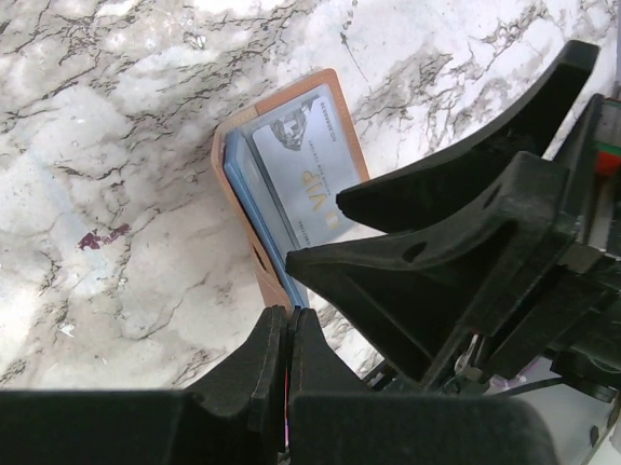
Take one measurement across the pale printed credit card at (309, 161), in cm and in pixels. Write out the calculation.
Actual size ≈ 8.8 cm
Edges: (288, 113), (341, 235)
Size in the image = sqrt((341 - 288)^2 + (235 - 113)^2) = 133 px
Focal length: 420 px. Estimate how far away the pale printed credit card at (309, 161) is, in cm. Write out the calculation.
Distance from the camera = focal length * actual size / size in the image = 420 * 8.8 / 133 = 27.8 cm
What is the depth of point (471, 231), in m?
0.11
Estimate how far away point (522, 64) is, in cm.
38.6
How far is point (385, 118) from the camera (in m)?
0.30
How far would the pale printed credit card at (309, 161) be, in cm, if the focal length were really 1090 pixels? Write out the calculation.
Distance from the camera = focal length * actual size / size in the image = 1090 * 8.8 / 133 = 72.1 cm
